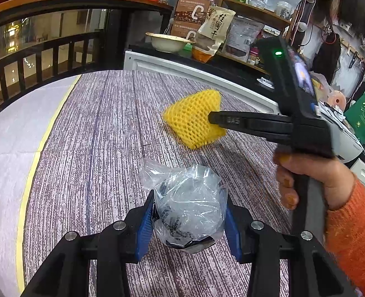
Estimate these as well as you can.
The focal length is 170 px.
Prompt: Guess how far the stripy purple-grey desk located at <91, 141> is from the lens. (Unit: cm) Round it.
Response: around 23cm

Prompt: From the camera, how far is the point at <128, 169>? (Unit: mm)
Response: around 213mm

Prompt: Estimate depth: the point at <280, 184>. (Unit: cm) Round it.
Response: around 16cm

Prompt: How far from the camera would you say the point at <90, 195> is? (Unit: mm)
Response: around 170mm

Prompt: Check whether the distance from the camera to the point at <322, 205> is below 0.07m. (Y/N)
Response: N

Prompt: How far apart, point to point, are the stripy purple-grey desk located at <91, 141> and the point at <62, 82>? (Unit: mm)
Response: around 296mm

